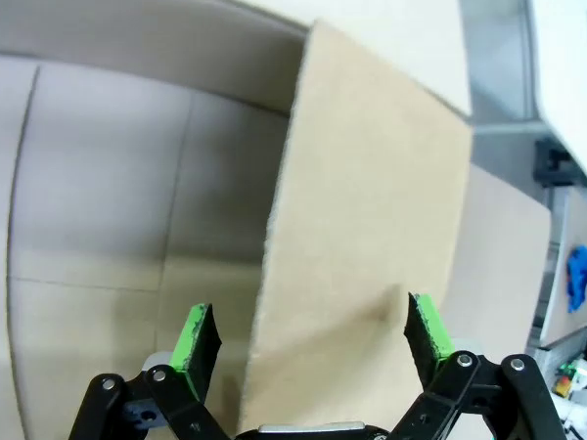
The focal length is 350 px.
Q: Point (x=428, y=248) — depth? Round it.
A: ~15 cm
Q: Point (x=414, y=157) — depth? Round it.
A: ~14 cm
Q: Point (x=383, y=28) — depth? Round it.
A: ~14 cm
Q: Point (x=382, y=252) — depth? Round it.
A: ~13 cm
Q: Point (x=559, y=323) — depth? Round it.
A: ~107 cm
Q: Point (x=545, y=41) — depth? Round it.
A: ~48 cm
